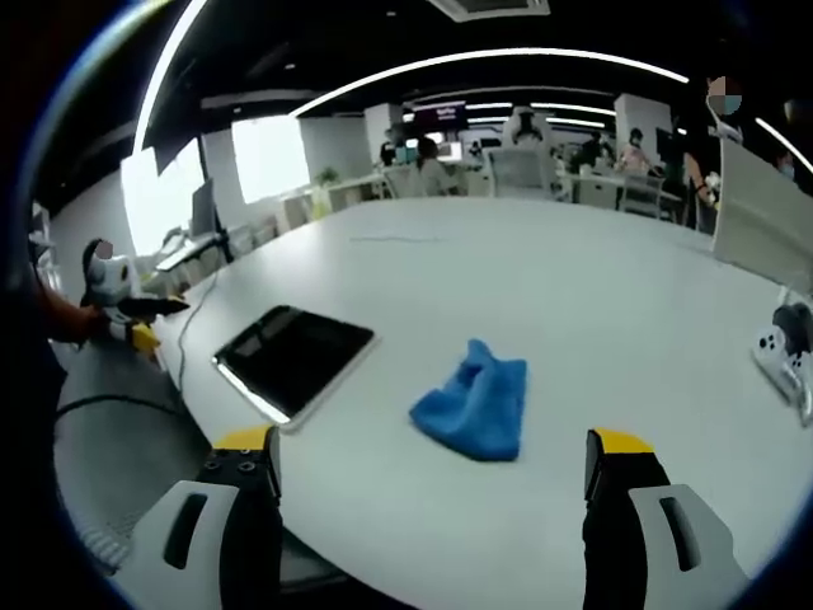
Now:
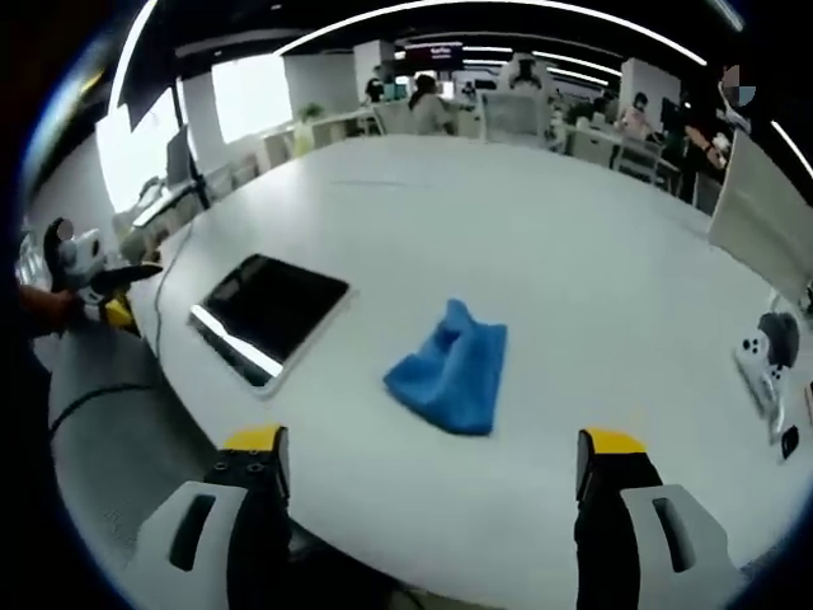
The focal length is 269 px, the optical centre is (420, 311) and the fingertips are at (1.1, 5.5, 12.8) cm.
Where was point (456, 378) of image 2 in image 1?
[480, 409]
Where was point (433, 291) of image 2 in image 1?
[454, 335]
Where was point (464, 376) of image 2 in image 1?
[487, 407]
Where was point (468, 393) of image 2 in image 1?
[491, 422]
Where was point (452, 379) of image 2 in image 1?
[475, 410]
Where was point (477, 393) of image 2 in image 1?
[500, 422]
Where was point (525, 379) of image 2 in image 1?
[546, 408]
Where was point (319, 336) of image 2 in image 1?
[346, 376]
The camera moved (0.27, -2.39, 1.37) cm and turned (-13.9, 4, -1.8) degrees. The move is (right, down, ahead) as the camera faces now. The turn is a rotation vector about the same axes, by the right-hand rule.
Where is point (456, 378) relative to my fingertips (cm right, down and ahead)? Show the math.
Match in image 1: (480, 409)
Lens distortion: too large to triangulate
Depth by eye ≈ 19.7 cm
Right of the camera = (x - centre x) * depth / focal length = (456 - 420) * 19.7 / 269 = 2.6 cm
Down from the camera = (y - centre y) * depth / focal length = (378 - 311) * 19.7 / 269 = 4.9 cm
Offset = (right, down, depth) - fingertips = (2.6, 4.9, 19.7) - (1.1, 5.5, 12.8) = (1.5, -0.6, 6.9) cm
Would closing now pinch that exact spot? no
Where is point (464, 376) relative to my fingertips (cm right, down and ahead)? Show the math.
Match in image 1: (487, 407)
Lens distortion: too large to triangulate
Depth by eye ≈ 19.9 cm
Right of the camera ≈ 3.3 cm
Down from the camera ≈ 5.0 cm
Offset = (right, down, depth) - fingertips = (3.3, 5.0, 19.9) - (1.1, 5.5, 12.8) = (2.2, -0.5, 7.1) cm
Would closing now pinch that exact spot? no
